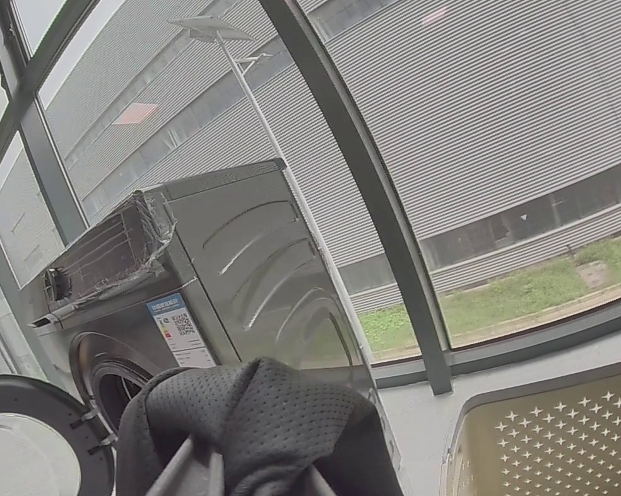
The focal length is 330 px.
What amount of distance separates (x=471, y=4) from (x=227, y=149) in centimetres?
89.7

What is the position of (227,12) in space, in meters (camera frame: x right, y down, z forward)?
(-0.254, -0.830, 0.969)

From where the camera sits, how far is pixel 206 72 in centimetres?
105.6

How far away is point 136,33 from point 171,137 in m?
0.508

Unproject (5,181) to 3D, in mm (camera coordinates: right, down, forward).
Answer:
(-2213, -499, 1730)

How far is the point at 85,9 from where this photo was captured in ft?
3.505

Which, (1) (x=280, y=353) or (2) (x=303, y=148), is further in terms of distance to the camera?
(2) (x=303, y=148)

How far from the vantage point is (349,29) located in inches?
34.11

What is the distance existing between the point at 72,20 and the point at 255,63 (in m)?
1.071

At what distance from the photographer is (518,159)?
0.863 meters

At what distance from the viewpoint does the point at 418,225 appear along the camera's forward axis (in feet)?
3.317

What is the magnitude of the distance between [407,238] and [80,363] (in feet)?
2.829

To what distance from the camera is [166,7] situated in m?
1.020

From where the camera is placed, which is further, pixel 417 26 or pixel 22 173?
pixel 22 173

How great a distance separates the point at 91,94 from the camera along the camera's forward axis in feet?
4.121

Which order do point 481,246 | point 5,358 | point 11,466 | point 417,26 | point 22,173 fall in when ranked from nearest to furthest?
1. point 11,466
2. point 417,26
3. point 481,246
4. point 22,173
5. point 5,358

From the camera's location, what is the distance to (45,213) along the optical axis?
5.330 feet

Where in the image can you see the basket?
[585, 479]
